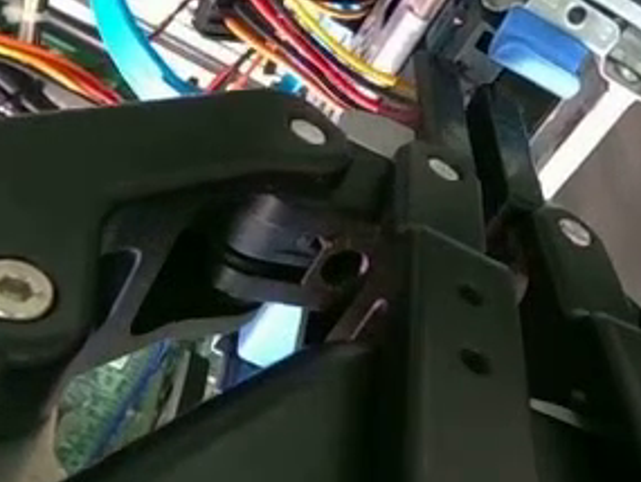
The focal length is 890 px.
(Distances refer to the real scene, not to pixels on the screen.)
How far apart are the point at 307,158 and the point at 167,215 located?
0.023m

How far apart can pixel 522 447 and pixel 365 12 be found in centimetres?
13.9

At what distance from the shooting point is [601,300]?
0.113m

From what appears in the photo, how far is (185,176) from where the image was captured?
96 mm

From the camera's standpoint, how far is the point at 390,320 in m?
0.091

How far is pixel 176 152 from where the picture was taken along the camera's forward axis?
9.8 centimetres

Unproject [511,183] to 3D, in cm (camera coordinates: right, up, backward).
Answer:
(3.0, 0.9, -13.5)

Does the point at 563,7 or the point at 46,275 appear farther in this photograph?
the point at 563,7

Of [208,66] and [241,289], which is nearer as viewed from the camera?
[241,289]

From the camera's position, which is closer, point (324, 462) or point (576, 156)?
point (324, 462)

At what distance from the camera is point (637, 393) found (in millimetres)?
90

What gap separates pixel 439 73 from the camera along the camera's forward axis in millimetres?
153

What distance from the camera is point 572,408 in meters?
0.100

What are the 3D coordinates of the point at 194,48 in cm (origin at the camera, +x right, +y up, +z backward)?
(-4.6, 7.1, -32.7)

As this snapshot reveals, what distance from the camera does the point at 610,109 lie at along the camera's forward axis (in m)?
0.160

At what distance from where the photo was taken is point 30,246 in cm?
7.8

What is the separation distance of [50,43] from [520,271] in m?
0.247

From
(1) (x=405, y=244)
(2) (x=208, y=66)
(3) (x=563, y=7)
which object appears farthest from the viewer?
(2) (x=208, y=66)

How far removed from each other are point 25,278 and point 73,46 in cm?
27.1

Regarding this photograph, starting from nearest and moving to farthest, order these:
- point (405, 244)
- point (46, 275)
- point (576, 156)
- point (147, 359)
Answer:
point (46, 275) → point (405, 244) → point (576, 156) → point (147, 359)

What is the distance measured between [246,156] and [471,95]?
65 mm

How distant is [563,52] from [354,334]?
74mm

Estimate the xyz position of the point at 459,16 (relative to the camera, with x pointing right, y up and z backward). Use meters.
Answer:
(0.026, 0.041, -0.160)
